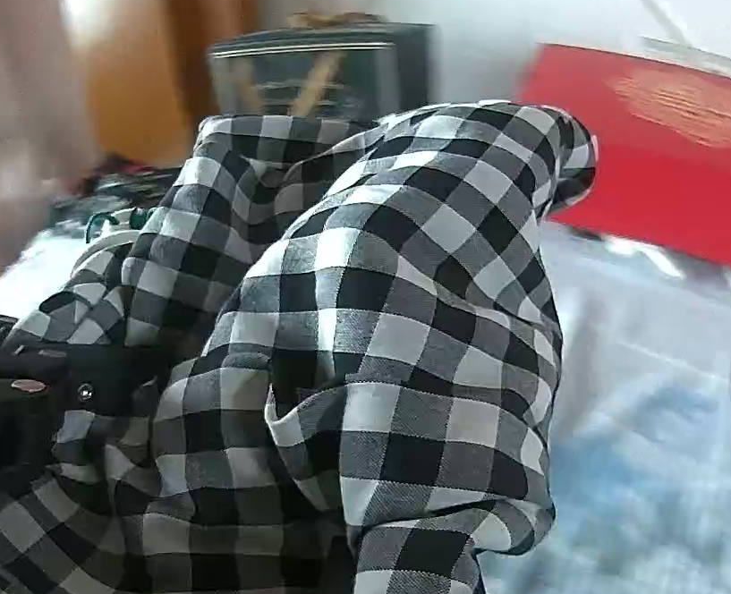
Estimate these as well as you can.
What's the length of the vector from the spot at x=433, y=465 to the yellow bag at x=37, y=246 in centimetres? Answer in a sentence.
I don't see any yellow bag in this image.
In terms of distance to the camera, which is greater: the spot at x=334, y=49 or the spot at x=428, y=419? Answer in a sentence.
I'd go with the spot at x=334, y=49.
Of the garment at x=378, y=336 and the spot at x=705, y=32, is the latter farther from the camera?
yes
